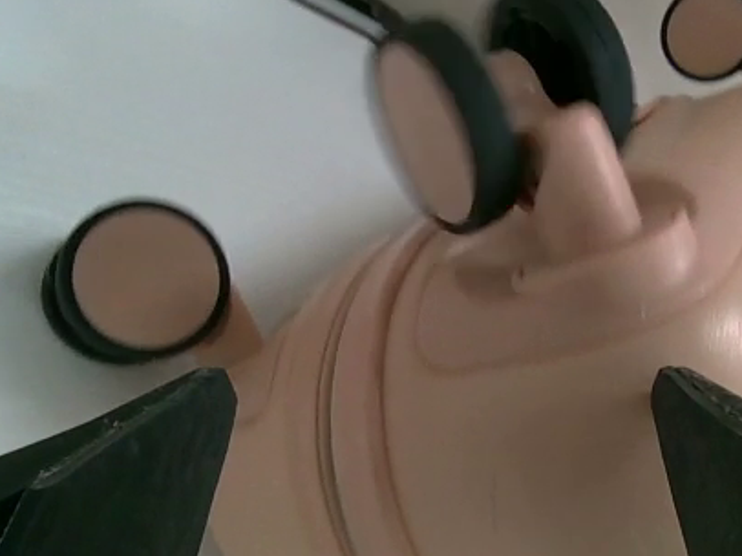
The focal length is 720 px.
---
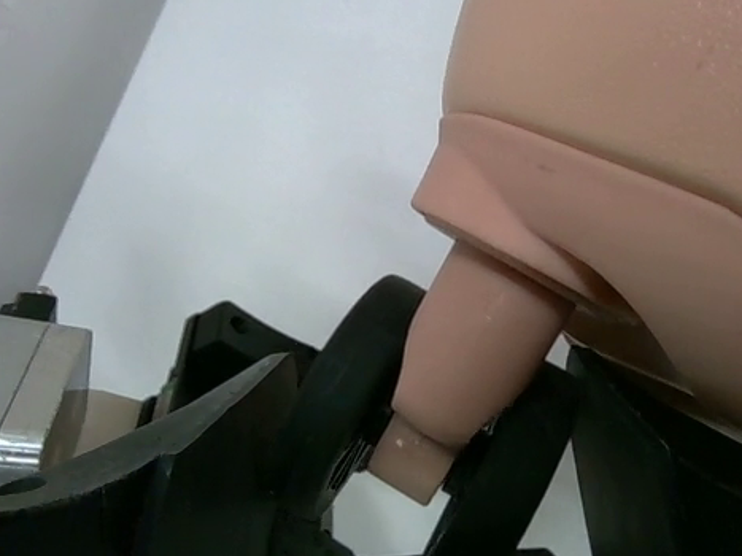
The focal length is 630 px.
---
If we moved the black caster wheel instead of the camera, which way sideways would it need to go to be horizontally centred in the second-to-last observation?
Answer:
Right.
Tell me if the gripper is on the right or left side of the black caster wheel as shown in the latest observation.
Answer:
Left.
